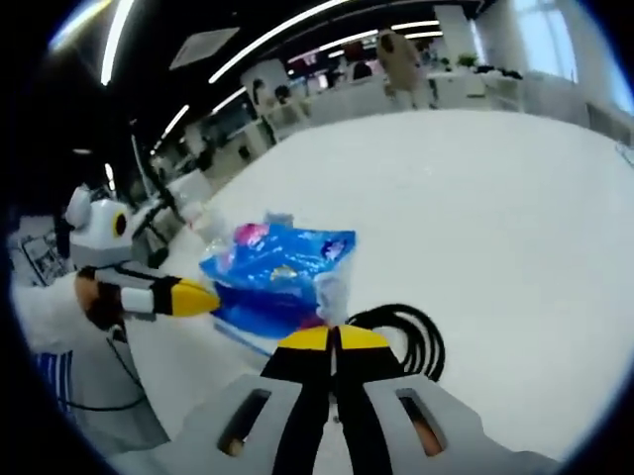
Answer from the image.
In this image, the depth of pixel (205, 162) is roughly 4285 mm.
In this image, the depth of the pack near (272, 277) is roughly 144 mm.
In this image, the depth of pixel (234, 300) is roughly 158 mm.
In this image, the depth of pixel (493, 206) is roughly 249 mm.
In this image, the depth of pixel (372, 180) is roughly 413 mm.
